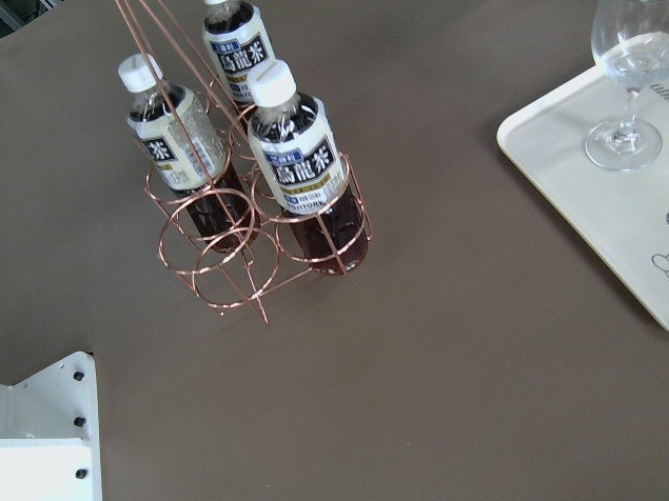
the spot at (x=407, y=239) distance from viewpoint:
21.5 in
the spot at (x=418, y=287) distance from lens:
20.2 in
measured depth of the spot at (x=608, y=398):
15.9 in
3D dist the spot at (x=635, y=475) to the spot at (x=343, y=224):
12.6 in
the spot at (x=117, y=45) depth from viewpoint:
40.4 in
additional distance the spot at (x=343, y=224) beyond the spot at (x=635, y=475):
4.5 in
